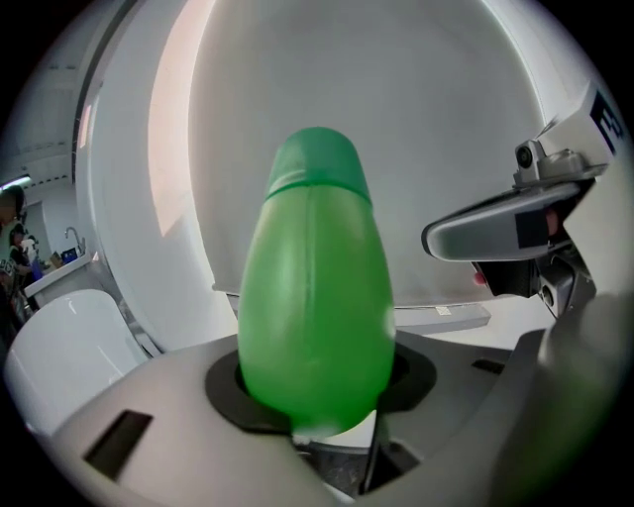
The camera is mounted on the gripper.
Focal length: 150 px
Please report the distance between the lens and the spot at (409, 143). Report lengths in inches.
Close to 6.1 in.
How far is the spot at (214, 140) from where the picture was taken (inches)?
It's about 7.8 in away.
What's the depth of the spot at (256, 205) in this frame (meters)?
Somewhere near 0.230 m.
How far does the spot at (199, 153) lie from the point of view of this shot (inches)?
8.4 in or so.
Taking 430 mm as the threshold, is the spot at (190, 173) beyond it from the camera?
no
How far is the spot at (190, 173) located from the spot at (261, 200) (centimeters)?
18.5 cm
